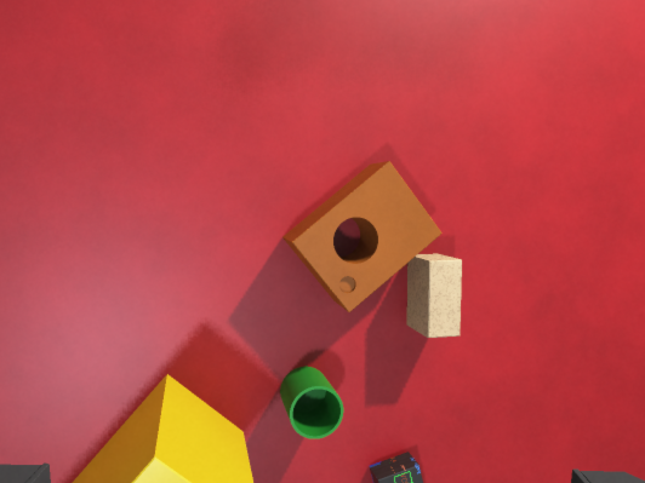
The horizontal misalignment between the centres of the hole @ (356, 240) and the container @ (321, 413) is 13.5 cm.
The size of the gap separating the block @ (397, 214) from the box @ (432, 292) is 1.1 cm.
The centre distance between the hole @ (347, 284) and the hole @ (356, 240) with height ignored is 3.4 cm.
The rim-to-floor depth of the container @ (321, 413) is 4.7 cm.
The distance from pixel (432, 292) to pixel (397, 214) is 6.8 cm.
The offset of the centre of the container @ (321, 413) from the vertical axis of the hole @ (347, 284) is 10.1 cm.
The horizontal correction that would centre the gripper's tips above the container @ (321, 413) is 13.0 cm.
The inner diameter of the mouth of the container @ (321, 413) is 3.8 cm.
